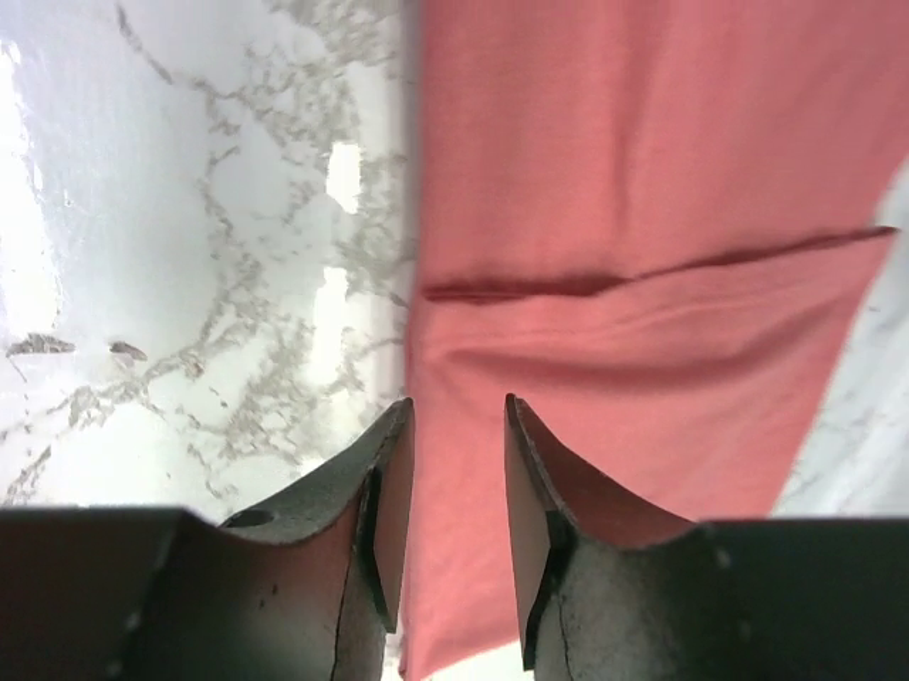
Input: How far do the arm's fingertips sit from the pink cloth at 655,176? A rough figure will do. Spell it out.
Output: One hundred twenty millimetres.
